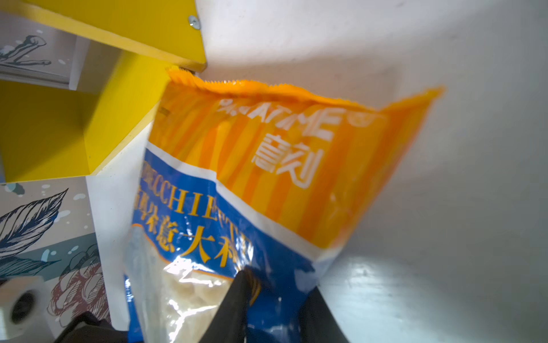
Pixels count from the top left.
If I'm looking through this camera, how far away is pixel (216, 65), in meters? 0.157 meters.
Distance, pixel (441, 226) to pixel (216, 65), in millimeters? 173 millimeters.
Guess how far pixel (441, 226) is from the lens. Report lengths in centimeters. 8.2 centimeters.
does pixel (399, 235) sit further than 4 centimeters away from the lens Yes.
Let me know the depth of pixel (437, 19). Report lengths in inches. 3.0 inches.
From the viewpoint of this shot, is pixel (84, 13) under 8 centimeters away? No.
